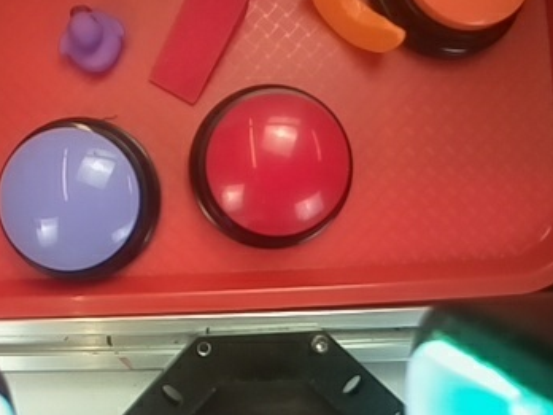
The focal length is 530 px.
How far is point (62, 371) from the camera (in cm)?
28.2
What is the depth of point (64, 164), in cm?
25.8
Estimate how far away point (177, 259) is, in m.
0.286
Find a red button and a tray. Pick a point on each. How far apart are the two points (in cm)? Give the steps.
Red button: pixel (272, 164), depth ≈ 25.9 cm
Tray: pixel (499, 223), depth ≈ 29.1 cm
Gap across the image ≈ 13.6 cm
Depth gap = 29.1 - 25.9 = 3.2 cm
Straight-line distance = √(gap across the image² + depth gap²) = √(13.6² + 3.2²) = 14.0 cm
